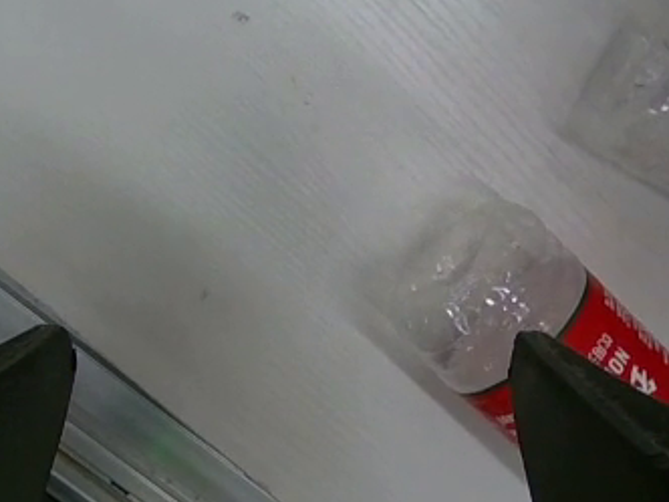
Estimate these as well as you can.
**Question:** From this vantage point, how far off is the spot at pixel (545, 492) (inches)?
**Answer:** It's 5 in away.

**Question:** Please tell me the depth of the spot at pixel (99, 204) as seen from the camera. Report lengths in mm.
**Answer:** It's roughly 301 mm from the lens.

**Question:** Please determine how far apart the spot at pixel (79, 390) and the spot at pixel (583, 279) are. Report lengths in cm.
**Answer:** Around 20 cm.

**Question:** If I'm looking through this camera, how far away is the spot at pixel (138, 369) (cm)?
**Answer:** 32 cm from the camera.

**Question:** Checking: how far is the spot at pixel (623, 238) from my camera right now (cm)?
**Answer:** Somewhere near 31 cm.

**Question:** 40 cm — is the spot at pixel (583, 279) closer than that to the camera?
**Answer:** yes

